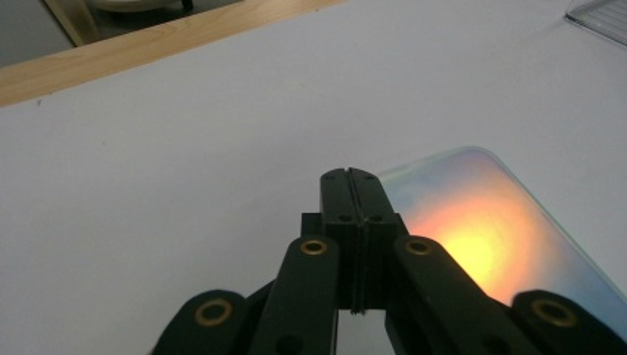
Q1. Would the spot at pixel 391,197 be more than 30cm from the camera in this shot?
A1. no

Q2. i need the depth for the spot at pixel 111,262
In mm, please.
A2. I'd say 140mm.

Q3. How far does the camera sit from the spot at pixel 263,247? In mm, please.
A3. I'd say 141mm.

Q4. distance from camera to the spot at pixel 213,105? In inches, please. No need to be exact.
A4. I'd say 8in.

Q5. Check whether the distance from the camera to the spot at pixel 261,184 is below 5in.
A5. no

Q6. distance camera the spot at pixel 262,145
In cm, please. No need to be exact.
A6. It's 18cm away.

